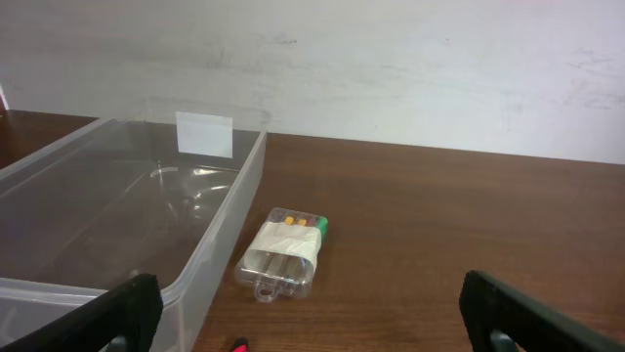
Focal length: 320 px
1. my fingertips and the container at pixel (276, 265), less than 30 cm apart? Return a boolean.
true
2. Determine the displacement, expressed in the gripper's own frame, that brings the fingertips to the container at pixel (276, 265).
3.7 cm to the left / 15.1 cm down / 18.0 cm forward
